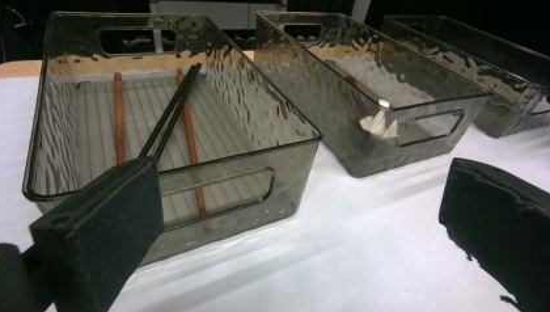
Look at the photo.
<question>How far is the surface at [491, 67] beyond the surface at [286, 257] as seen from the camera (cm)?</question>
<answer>15.8 cm</answer>
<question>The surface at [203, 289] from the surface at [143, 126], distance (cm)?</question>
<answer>17.8 cm</answer>
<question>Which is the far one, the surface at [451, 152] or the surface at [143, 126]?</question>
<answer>The surface at [451, 152]</answer>
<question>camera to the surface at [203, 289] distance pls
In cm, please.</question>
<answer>17.0 cm</answer>
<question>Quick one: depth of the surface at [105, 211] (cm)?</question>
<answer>6.2 cm</answer>
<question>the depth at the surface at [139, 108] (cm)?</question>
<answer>30.3 cm</answer>
